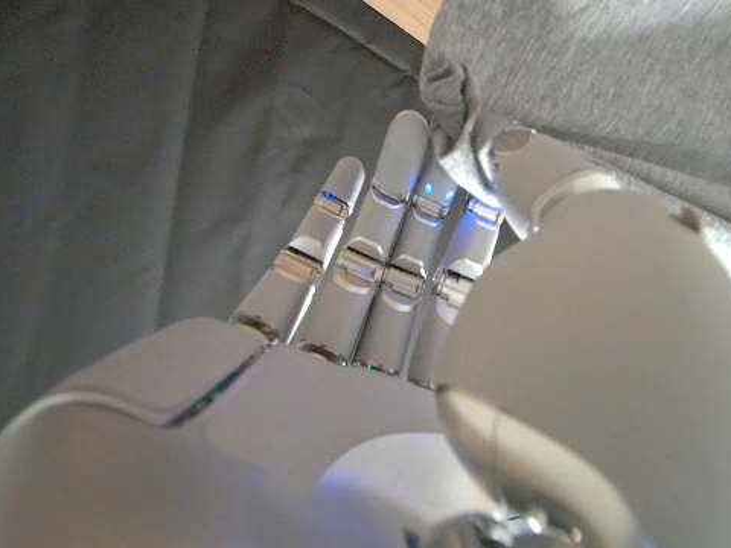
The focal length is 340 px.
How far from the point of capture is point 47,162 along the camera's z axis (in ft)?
1.53

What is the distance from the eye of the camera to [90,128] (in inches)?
18.41

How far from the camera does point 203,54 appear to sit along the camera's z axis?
0.47 metres

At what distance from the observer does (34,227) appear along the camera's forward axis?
1.588 ft

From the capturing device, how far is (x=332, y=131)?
547 millimetres

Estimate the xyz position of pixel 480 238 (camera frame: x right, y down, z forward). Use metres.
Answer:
(0.042, -0.012, 0.117)

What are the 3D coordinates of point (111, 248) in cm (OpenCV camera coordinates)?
(-34.7, -3.1, 51.5)

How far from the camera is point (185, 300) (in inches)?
22.12

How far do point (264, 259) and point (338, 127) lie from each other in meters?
0.23

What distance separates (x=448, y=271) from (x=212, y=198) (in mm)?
490

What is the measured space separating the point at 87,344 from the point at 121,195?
21.4cm

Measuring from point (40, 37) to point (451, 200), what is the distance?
54.7 centimetres

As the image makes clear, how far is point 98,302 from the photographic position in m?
0.53

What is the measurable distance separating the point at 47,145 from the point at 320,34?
0.37m

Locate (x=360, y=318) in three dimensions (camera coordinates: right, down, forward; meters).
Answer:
(-0.001, 0.014, 0.111)

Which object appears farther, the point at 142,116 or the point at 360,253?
the point at 142,116

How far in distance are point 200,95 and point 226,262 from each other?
0.22m

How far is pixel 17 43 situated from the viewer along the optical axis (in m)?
0.43

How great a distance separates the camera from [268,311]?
106 mm

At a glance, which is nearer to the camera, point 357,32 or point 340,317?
point 340,317

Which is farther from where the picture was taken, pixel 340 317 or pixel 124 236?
pixel 124 236
